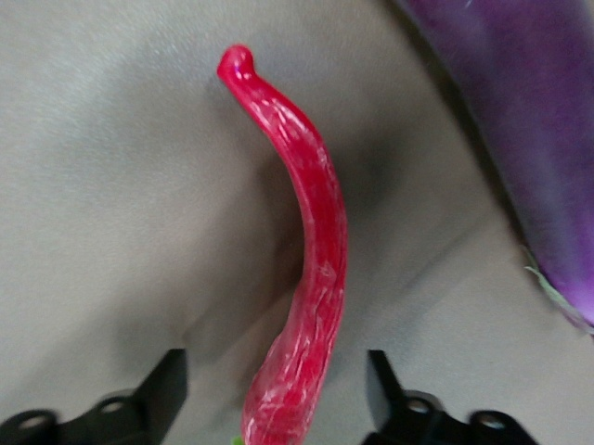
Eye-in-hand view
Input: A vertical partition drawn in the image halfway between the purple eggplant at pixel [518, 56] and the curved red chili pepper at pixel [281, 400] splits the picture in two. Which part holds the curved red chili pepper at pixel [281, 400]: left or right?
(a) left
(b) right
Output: (a)
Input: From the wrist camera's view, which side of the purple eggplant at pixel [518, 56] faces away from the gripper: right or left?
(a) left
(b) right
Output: (b)
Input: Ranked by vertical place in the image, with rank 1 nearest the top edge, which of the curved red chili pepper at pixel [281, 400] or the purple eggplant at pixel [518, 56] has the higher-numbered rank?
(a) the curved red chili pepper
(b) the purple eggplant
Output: (a)
